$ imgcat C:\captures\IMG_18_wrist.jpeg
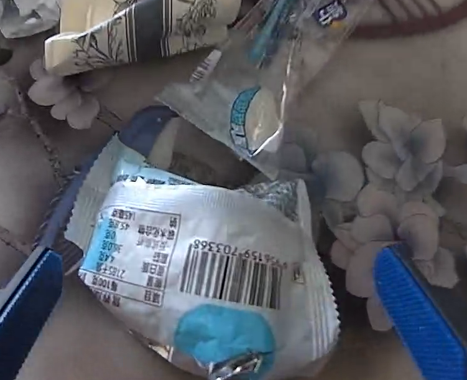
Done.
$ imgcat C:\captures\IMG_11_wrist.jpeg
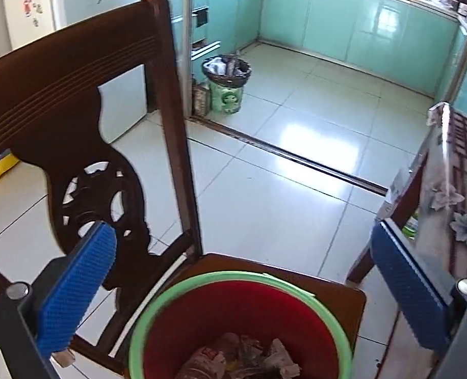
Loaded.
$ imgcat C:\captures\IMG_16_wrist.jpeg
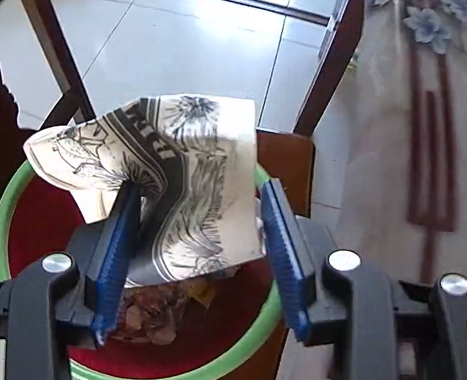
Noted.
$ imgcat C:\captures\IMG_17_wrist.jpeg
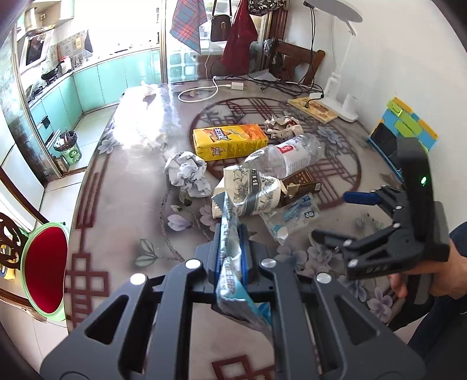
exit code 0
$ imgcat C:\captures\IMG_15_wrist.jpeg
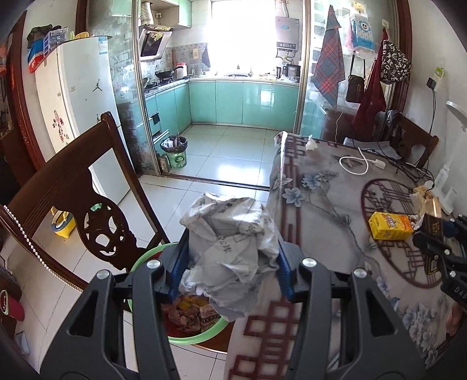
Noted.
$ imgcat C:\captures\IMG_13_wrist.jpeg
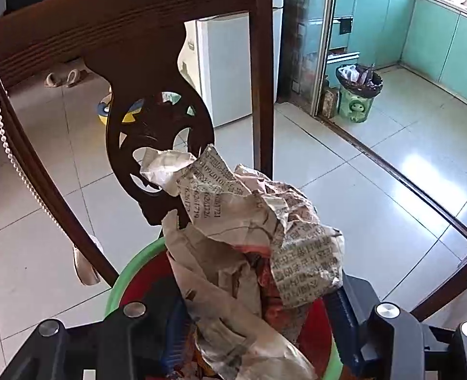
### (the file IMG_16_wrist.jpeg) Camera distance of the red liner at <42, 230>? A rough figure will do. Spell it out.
thirty-four centimetres

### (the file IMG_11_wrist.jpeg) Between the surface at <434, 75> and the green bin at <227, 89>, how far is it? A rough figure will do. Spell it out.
one hundred seventy-six centimetres

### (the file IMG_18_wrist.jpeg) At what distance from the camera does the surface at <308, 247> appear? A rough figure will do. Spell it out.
thirteen centimetres

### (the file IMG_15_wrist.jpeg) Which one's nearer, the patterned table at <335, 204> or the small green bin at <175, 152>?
the patterned table

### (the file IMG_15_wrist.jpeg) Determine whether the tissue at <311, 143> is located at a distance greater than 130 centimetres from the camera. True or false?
false

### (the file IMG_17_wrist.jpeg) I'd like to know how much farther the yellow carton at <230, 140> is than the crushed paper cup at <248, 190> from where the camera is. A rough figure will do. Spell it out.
five centimetres

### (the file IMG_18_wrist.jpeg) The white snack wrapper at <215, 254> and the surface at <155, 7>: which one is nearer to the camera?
the white snack wrapper at <215, 254>

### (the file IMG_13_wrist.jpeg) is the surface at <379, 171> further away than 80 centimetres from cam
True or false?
true

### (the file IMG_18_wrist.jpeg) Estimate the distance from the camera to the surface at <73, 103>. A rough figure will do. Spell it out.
sixteen centimetres

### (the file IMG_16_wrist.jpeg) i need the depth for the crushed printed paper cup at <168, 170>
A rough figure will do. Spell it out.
eleven centimetres

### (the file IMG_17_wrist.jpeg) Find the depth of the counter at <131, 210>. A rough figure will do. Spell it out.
twenty-four centimetres

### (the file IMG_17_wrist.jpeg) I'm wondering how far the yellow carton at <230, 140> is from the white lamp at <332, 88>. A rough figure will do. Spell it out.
fifty-seven centimetres

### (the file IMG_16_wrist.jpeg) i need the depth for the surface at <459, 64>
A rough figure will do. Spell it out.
thirty-one centimetres

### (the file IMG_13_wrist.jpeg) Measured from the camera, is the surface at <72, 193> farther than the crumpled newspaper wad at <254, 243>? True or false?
true

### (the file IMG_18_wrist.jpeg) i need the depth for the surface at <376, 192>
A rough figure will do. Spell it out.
sixteen centimetres

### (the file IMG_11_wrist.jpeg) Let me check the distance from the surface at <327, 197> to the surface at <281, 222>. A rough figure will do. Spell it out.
twenty-eight centimetres

